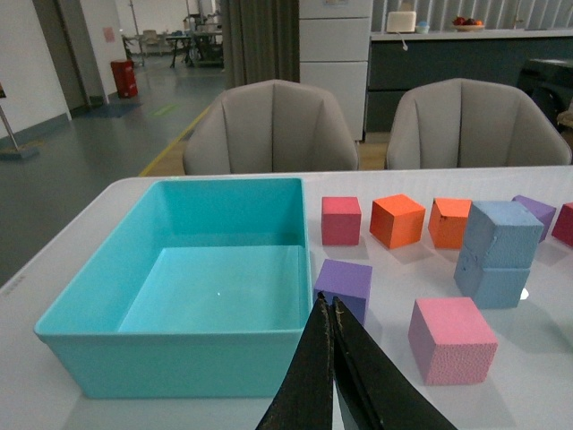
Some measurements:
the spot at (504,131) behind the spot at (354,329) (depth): 91.7 centimetres
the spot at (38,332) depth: 29.6 centimetres
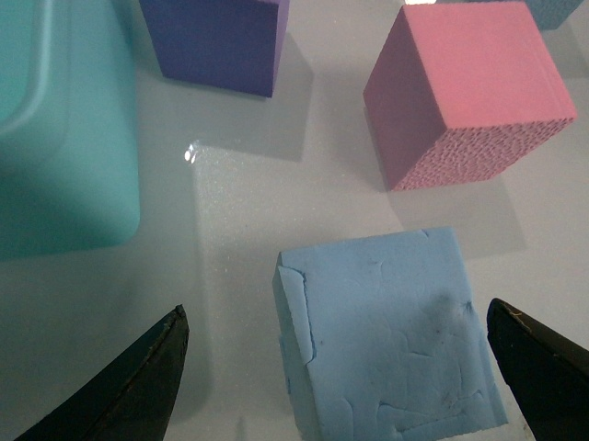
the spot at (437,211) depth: 19.8 centimetres
